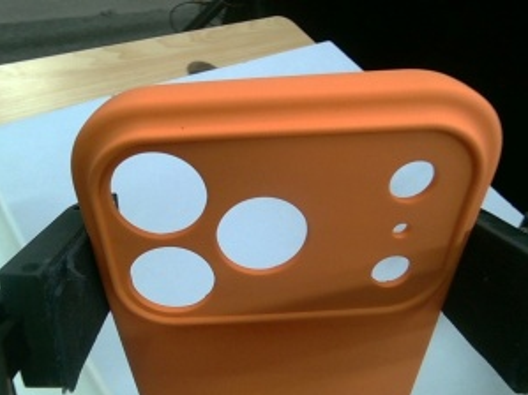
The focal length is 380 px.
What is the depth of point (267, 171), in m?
0.070
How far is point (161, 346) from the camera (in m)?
0.091
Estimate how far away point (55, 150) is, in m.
0.358
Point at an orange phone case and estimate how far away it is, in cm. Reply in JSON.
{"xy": [299, 346], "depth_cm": 9.1}
